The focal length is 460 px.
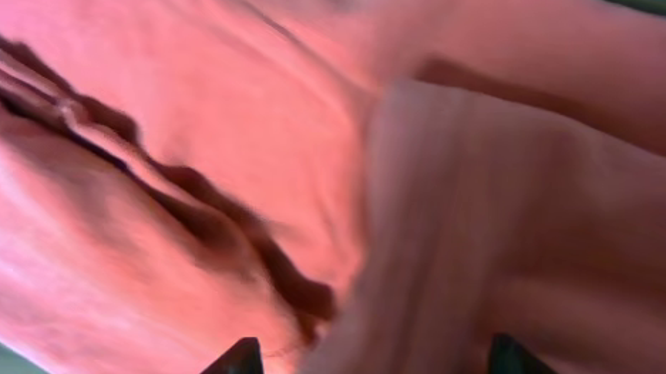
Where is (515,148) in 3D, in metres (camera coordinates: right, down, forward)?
(0.044, -0.009, 0.107)

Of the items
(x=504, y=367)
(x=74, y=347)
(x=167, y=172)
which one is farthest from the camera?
(x=74, y=347)

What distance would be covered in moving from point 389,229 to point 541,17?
0.219 ft

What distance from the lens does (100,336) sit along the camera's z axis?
0.17m

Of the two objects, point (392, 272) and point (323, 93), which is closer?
point (392, 272)

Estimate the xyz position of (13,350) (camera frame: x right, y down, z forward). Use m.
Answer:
(-0.123, 0.064, 0.186)

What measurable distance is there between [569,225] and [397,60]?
0.204ft

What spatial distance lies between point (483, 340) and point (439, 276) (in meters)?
0.02

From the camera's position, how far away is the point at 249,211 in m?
0.14

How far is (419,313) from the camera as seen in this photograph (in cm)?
10.4

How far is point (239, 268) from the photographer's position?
0.462ft

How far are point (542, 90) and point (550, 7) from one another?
2.1 centimetres

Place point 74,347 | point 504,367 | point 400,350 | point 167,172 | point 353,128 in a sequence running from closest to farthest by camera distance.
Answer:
point 504,367 → point 400,350 → point 353,128 → point 167,172 → point 74,347

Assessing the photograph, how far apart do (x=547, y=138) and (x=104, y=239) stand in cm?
13.3

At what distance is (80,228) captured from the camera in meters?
0.15

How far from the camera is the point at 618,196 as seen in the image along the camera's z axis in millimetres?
103

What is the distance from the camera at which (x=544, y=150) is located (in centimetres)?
10.6

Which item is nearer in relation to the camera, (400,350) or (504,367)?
(504,367)

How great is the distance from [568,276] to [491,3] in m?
0.07

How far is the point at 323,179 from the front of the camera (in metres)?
0.13

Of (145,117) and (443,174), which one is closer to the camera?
(443,174)

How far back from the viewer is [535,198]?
0.11 metres

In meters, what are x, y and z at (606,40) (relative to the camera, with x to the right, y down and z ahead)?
(0.068, -0.037, 0.110)
